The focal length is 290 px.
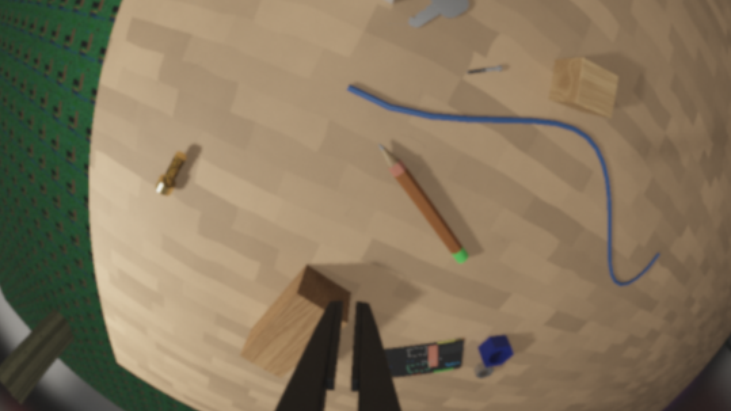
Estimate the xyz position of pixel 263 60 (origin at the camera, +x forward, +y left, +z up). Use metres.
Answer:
(0.167, 0.067, 0.094)

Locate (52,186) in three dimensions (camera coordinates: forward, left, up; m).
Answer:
(1.043, 1.928, 0.091)

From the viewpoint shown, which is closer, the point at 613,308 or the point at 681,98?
the point at 681,98

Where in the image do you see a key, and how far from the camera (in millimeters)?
(442, 4), 148 millimeters

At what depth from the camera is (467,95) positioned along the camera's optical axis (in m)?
0.17

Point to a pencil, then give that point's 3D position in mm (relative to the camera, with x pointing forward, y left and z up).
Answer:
[425, 205], at (192, -40, 0)

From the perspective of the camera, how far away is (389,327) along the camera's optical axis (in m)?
0.25

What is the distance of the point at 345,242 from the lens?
8.47 inches

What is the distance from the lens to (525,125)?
0.584ft

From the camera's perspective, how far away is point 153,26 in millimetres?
152

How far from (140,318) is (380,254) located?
0.32 metres

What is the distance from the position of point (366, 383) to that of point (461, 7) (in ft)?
0.65

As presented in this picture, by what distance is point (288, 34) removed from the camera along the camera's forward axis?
0.16 metres

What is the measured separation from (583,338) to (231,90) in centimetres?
44.8

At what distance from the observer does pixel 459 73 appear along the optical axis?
168mm

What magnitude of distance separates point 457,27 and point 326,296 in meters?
0.21

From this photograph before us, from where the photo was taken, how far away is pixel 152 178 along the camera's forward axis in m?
0.20

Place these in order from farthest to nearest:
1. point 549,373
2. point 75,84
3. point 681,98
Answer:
point 75,84 > point 549,373 > point 681,98

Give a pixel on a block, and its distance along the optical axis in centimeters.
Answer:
(292, 322), 20.1 centimeters

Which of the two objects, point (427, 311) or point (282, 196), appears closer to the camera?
point (282, 196)

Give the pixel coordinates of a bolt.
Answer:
(484, 69)
